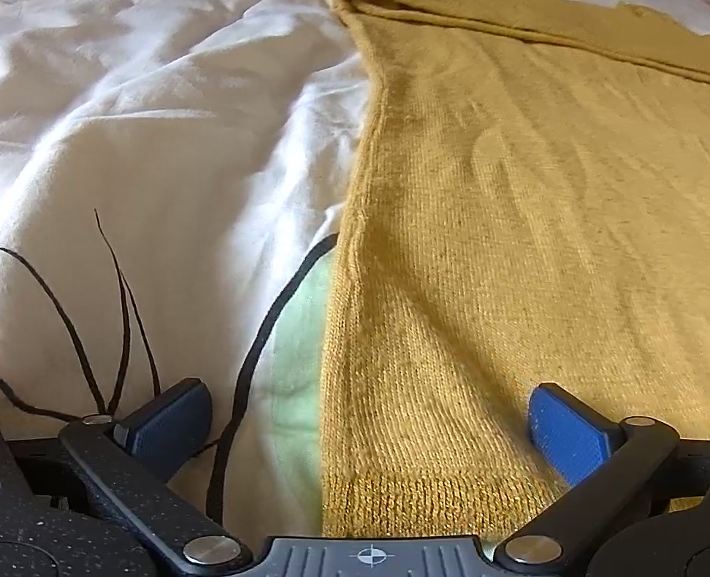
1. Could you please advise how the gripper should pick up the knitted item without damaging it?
Pinch an edge gently, without stretching it.
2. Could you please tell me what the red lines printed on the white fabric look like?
The lines are black, not red; some are thin and curved.
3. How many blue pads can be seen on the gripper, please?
There are two blue pads on the gripper.
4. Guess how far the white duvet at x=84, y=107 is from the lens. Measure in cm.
It's roughly 17.0 centimeters from the lens.
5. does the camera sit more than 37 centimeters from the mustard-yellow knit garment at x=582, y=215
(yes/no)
no
